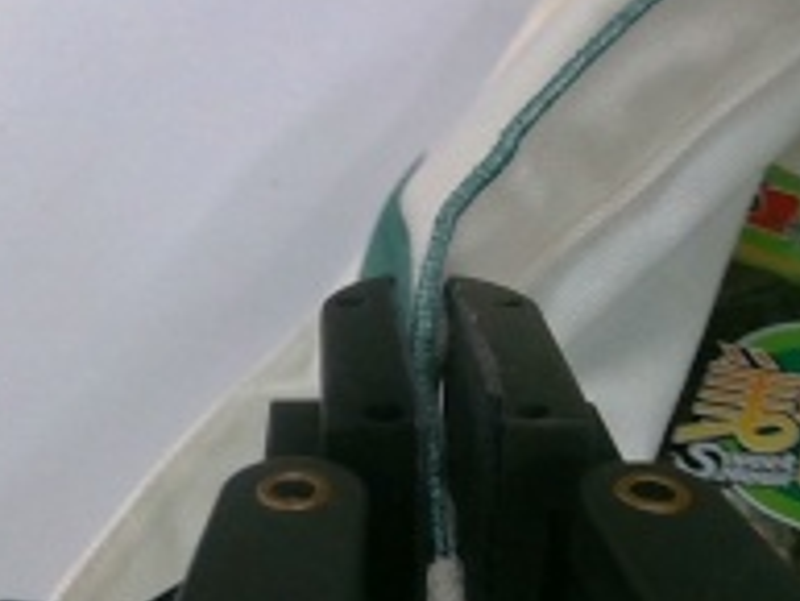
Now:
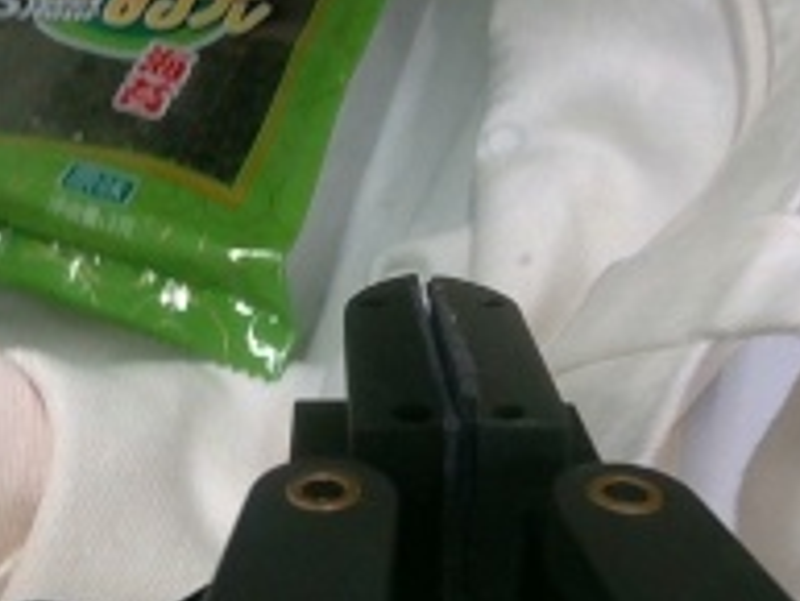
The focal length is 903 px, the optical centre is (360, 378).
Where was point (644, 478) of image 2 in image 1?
on the gripper
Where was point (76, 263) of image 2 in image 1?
out of view
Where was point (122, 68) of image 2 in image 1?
out of view
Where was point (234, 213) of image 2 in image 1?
out of view
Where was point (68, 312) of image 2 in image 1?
out of view
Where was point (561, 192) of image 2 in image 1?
out of view
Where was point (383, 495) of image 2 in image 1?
on the gripper
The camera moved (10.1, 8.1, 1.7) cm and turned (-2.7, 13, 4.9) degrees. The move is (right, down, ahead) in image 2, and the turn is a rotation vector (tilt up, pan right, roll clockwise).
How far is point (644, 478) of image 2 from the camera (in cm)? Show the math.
Same point in image 1: it moves with the camera, so can't triangulate
Estimated depth ≈ 8.0 cm
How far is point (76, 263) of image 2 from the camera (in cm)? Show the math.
Same point in image 1: out of view, so can't triangulate
Estimated depth ≈ 16.2 cm
